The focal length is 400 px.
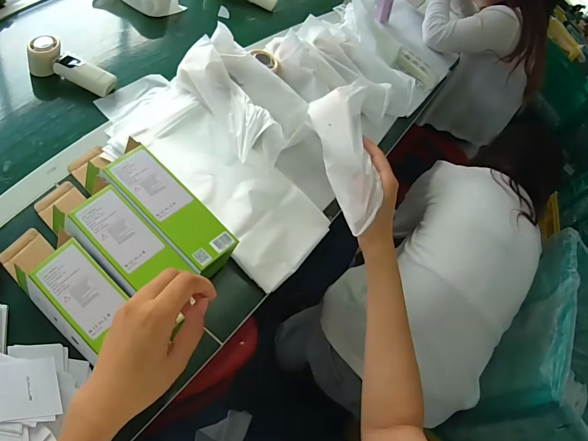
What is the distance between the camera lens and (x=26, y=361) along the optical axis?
320 millimetres

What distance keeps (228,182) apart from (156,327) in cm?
30.2

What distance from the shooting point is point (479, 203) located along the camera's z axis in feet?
2.328

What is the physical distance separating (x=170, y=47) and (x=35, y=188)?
397mm

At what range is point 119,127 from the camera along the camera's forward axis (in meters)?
0.524

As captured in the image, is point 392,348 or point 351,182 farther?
point 351,182

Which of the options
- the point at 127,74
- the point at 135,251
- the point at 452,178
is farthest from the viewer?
the point at 452,178

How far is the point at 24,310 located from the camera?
36.1 centimetres

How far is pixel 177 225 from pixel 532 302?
0.774 m

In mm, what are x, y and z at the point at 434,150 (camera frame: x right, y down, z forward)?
(506, -255, 1365)

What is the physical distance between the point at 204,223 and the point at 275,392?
84.8 cm

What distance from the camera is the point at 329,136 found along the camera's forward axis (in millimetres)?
509

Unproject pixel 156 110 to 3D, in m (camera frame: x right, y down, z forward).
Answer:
(-0.196, -0.169, 0.557)

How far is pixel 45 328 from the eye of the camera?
14.07 inches

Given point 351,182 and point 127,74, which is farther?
point 127,74

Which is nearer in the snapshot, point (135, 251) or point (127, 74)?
point (135, 251)

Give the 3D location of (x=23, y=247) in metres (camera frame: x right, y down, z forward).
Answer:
(-0.311, 0.024, 0.390)

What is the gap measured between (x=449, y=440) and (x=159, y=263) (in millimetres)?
771

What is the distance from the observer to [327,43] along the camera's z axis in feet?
2.356

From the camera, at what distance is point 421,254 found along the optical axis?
661 millimetres

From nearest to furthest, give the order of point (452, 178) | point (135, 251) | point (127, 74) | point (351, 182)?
1. point (135, 251)
2. point (351, 182)
3. point (127, 74)
4. point (452, 178)

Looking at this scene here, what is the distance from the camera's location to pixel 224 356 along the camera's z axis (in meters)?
0.771

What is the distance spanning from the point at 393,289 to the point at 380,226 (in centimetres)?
7.3
